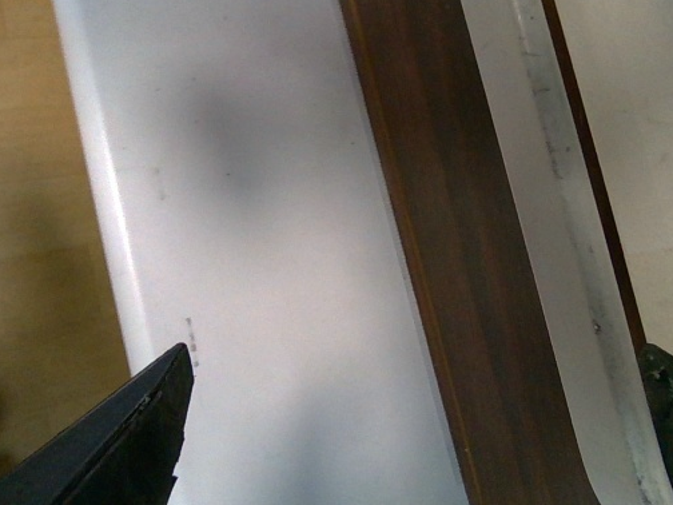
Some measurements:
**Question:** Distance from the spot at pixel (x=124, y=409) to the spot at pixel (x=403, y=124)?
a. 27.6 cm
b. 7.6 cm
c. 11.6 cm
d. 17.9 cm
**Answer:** d

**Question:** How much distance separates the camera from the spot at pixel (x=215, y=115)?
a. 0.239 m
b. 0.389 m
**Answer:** a

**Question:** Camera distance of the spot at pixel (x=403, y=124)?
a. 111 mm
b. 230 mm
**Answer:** b

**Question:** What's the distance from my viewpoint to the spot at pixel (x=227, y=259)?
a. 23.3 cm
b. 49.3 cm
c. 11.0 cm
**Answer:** a

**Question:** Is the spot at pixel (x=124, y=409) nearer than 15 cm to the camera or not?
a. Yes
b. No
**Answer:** a

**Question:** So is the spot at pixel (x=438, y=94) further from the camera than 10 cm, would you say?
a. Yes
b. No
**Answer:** a

